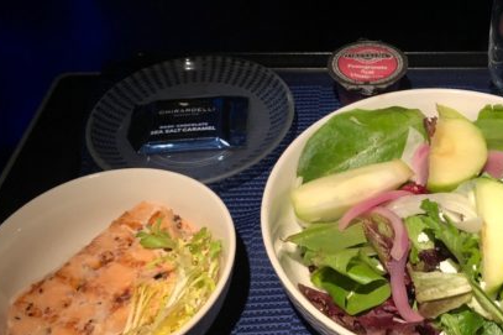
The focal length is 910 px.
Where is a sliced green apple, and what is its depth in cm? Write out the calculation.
Pixel: (346, 189)
Edge pixels: (293, 209), (409, 167)
Span in the image = √((409 - 293)² + (209 - 167)²) = 123 px
True span ≈ 6.0 cm
Distance from the camera = focal length · true span / span in the image = 910 · 6.0 / 123 = 44.4 cm
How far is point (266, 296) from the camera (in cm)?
46.6
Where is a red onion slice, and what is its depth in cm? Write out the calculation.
Pixel: (368, 205)
Edge pixels: (338, 221), (405, 190)
Span in the image = √((405 - 338)² + (221 - 190)²) = 74 px
True span ≈ 3.6 cm
Distance from the camera = focal length · true span / span in the image = 910 · 3.6 / 74 = 44.3 cm
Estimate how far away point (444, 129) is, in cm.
46.7
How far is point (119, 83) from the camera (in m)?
0.577
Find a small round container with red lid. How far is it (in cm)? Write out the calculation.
Pixel: (366, 69)
Edge pixels: (331, 76), (405, 62)
Span in the image = √((405 - 331)² + (76 - 62)²) = 75 px
True span ≈ 4.6 cm
Distance from the camera = focal length · true span / span in the image = 910 · 4.6 / 75 = 55.8 cm
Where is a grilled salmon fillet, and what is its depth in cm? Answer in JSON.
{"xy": [89, 294], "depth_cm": 44.6}
